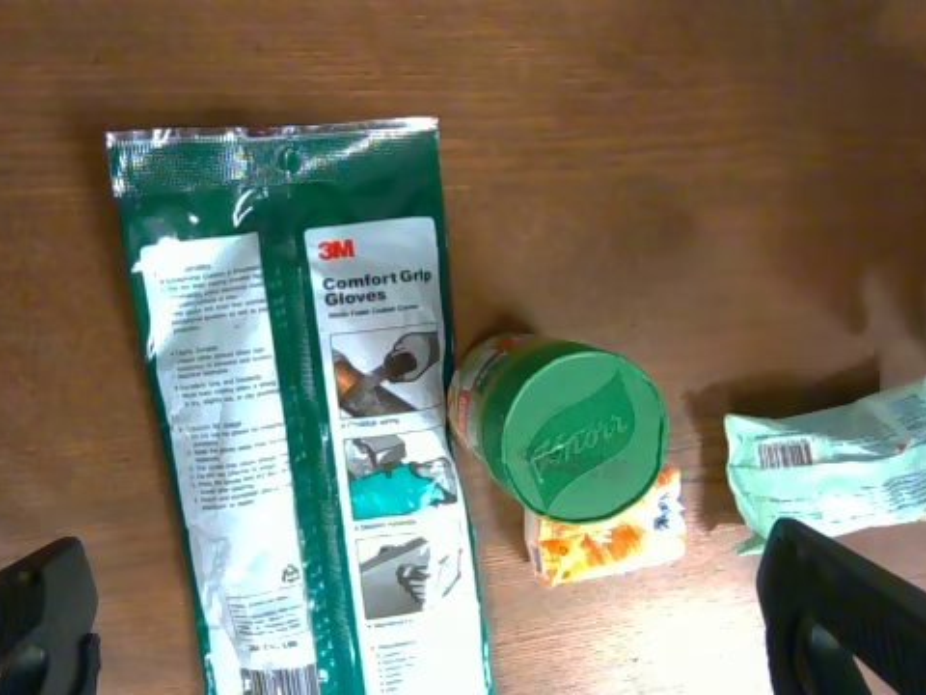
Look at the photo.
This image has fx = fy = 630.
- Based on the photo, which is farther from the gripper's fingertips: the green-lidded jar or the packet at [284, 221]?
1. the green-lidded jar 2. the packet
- 2.
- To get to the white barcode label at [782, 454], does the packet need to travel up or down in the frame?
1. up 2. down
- 2.
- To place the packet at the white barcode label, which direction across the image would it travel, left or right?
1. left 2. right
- 2.
